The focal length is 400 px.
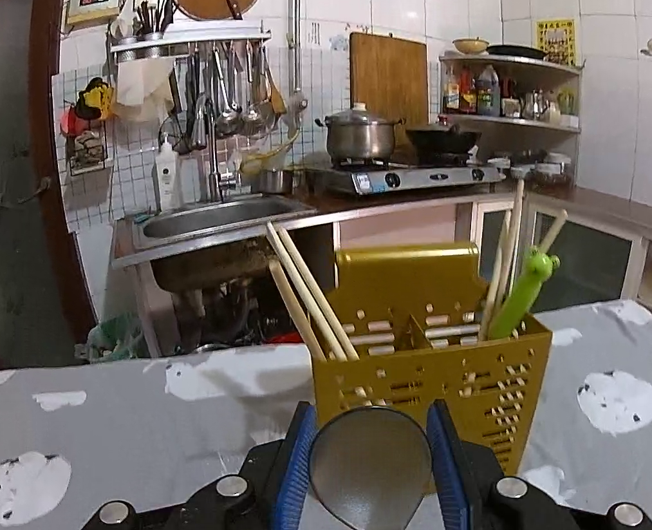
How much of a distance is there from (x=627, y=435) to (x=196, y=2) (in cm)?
170.5

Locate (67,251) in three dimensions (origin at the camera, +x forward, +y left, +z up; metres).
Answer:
(1.289, 0.991, 0.083)

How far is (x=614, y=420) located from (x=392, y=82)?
175.0 centimetres

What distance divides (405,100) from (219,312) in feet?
4.19

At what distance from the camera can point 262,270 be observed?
1169mm

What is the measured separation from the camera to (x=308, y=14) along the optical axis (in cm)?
146.0

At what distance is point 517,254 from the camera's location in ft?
5.26

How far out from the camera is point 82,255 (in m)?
1.32

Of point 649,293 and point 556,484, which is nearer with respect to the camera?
point 556,484

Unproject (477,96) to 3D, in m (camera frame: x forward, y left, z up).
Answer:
(1.829, -0.750, 0.898)

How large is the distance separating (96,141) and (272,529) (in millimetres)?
1346

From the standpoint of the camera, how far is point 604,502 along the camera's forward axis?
0.676 feet

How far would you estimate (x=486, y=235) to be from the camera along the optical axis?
1.48 metres

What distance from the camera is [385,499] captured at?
100 millimetres

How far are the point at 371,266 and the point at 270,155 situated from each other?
1348 millimetres

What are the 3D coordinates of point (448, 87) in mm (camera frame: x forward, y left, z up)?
(1863, -609, 945)

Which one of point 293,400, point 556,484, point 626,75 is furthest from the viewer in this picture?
point 626,75

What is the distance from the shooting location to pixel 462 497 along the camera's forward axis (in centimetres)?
6.5

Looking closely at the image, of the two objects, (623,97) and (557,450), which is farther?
(623,97)

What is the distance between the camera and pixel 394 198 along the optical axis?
1.25m

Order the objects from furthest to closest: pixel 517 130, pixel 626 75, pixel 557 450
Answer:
pixel 517 130, pixel 626 75, pixel 557 450

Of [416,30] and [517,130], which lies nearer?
[416,30]

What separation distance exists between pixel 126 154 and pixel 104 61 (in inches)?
14.88
